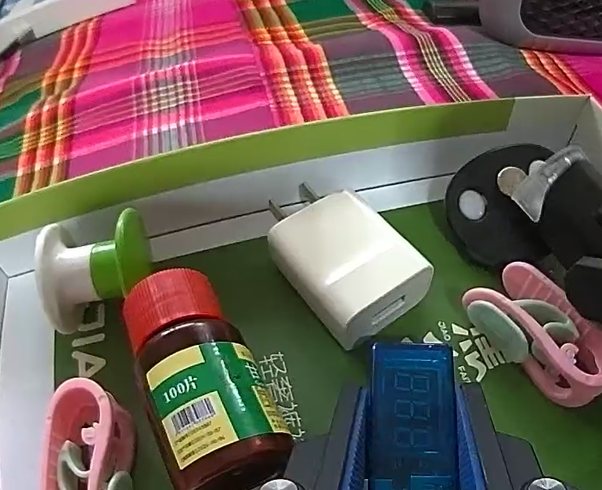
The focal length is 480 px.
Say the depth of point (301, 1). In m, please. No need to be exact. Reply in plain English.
Seen from the camera, point (301, 1) lies at a depth of 0.29 meters.

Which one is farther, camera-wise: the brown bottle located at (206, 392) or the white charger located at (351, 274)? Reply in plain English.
Between the brown bottle located at (206, 392) and the white charger located at (351, 274), the more distant from the lens is the white charger.

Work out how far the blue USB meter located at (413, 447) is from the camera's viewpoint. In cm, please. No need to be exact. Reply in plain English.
From the lens, the blue USB meter located at (413, 447) is about 10 centimeters away.

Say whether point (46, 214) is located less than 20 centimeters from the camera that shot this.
yes

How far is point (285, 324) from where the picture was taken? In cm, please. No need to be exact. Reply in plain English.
The camera sees point (285, 324) at a depth of 14 centimeters.

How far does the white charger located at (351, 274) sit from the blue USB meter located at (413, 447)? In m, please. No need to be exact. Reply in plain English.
The estimated distance from the white charger located at (351, 274) to the blue USB meter located at (413, 447) is 0.05 meters.

